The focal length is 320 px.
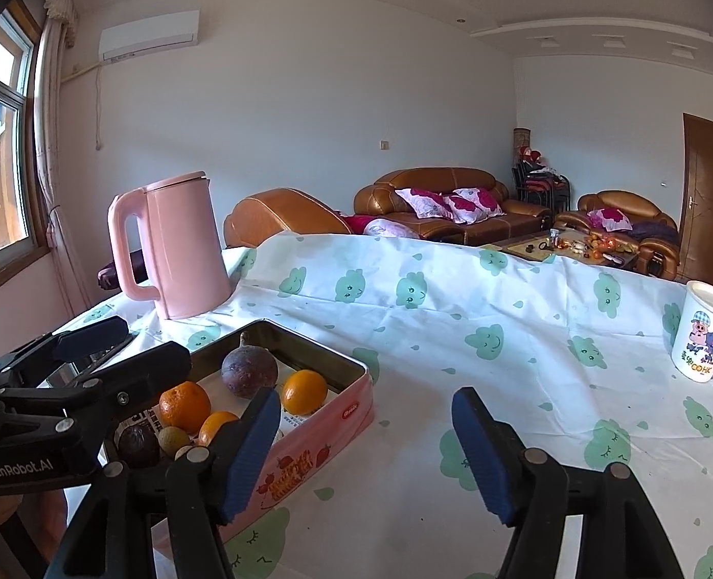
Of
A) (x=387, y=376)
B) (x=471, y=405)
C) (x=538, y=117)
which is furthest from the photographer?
(x=538, y=117)

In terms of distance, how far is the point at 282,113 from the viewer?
88.71 inches

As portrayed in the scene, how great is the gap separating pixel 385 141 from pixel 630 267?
7.950 feet

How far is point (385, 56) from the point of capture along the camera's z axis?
8.300 feet

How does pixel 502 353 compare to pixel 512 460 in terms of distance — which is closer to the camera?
pixel 512 460

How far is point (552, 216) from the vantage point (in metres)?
3.145

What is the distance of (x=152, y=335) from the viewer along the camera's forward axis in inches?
15.02

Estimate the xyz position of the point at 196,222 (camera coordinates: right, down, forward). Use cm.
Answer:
(-24.0, -10.4, 42.1)

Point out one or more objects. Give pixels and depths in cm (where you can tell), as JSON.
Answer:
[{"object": "cartoon mug", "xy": [709, 336]}, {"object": "pink kettle", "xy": [172, 244], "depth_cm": 40.5}, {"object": "purple passion fruit", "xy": [250, 371], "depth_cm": 24.4}, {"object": "tablecloth", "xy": [463, 342], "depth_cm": 32.9}, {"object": "pink metal tin", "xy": [325, 418], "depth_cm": 19.3}]

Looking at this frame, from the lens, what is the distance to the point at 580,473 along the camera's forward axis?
0.059m

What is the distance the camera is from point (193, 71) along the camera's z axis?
1.748 meters

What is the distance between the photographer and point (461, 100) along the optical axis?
3.164 metres

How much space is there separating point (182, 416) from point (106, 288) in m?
1.844

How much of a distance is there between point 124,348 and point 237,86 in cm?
243.3

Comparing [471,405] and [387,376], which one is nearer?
[471,405]

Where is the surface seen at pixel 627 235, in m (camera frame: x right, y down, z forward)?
(2.709, -0.602, 2.248)

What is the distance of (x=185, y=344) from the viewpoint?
355mm

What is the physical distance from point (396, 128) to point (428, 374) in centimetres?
310.4
